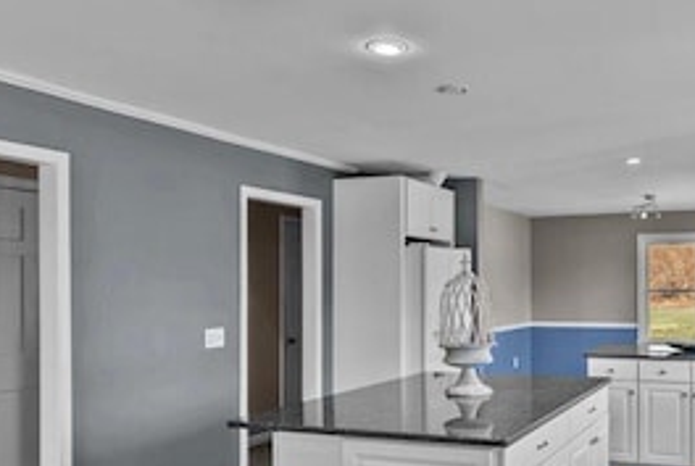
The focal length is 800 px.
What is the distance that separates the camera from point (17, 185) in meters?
5.17

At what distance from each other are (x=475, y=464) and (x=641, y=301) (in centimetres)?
668

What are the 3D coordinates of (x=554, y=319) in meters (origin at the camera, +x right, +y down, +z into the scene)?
(2.48, 1.04, 9.15)

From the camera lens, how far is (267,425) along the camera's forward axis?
9.59ft

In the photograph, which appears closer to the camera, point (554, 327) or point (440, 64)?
point (440, 64)

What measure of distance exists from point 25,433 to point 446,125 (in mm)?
3134

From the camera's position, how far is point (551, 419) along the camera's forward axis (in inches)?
119

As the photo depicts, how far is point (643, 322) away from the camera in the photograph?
854 cm

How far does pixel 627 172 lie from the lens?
6.03 m

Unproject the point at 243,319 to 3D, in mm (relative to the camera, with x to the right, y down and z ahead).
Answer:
(-622, 561, 5143)

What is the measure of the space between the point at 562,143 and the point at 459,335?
151cm

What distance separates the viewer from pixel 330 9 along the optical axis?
2785 mm

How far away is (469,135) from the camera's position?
4.78m

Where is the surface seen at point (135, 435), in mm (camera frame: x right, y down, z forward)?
(-1094, 1089, 4371)

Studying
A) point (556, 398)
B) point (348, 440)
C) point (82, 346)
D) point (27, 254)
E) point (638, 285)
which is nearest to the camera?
point (348, 440)

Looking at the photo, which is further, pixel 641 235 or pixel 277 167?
pixel 641 235

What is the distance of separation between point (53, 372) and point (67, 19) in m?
1.75

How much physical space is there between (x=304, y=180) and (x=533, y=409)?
3073 millimetres

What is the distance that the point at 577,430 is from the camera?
11.3ft

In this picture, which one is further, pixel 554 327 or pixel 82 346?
pixel 554 327

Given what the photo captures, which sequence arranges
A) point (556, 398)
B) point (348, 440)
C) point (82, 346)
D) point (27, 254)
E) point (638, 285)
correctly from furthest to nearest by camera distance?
point (638, 285) > point (27, 254) > point (82, 346) > point (556, 398) > point (348, 440)

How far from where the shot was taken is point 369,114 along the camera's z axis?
436cm

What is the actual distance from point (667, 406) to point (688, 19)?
3.53 meters
